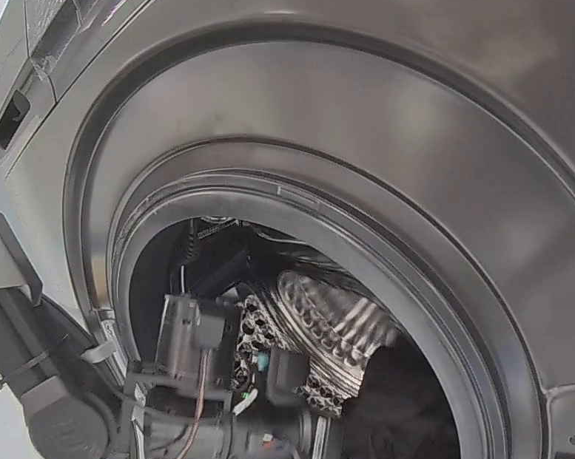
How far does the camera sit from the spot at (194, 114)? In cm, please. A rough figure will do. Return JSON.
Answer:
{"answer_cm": 19}
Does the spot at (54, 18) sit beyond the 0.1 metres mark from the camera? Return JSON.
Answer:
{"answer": true}
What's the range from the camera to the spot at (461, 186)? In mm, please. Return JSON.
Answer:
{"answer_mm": 134}
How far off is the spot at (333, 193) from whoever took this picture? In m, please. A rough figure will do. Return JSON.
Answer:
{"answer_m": 0.17}
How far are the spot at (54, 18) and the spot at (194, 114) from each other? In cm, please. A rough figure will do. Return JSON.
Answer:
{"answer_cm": 12}
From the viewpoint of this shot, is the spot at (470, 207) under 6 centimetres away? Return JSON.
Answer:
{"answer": false}
